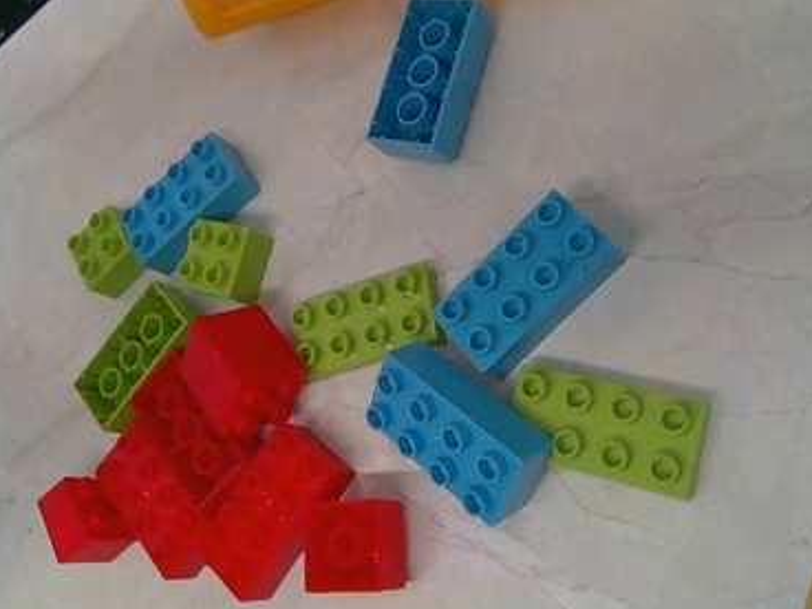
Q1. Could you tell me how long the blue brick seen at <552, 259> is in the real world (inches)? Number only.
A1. 2.4

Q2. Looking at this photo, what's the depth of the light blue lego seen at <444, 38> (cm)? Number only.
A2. 34.1

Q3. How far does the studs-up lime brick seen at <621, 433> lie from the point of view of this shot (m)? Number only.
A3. 0.285

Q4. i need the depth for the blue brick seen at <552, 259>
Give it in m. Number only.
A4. 0.301

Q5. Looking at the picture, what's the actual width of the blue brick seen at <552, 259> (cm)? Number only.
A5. 3.5

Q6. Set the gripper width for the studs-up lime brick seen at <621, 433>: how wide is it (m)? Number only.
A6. 0.031

